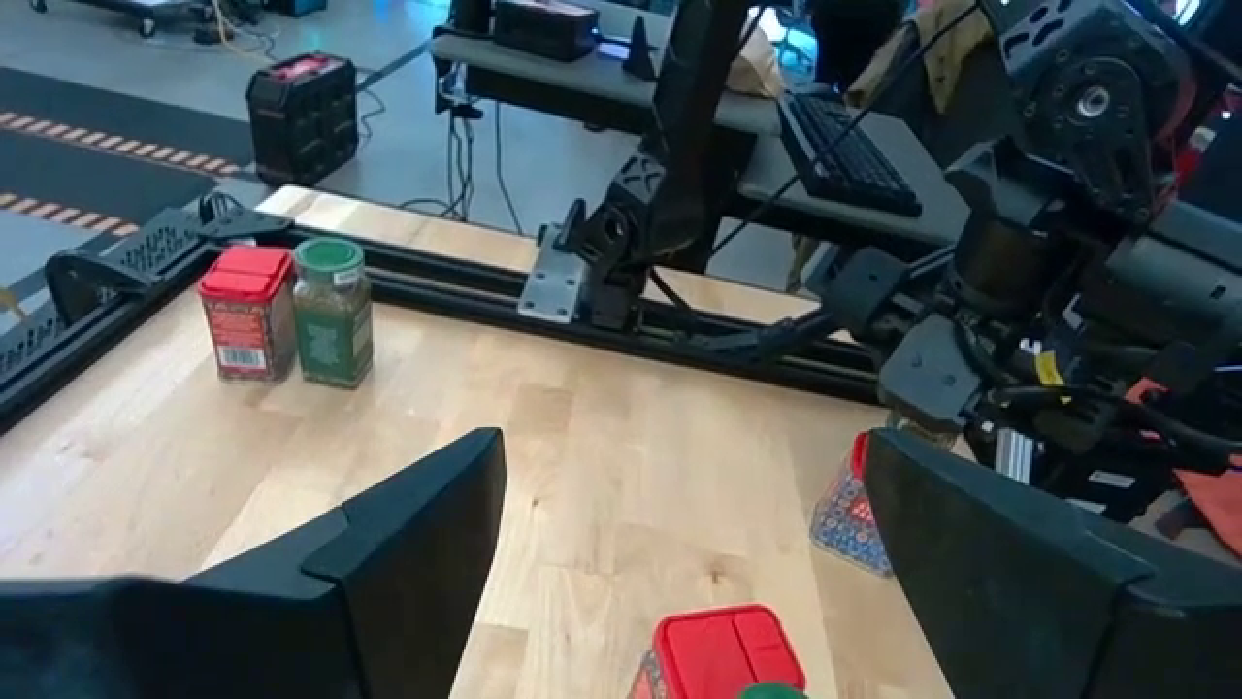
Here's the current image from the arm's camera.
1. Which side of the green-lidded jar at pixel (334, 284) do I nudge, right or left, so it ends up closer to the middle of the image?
Left.
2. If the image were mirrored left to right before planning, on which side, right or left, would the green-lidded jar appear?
Right.
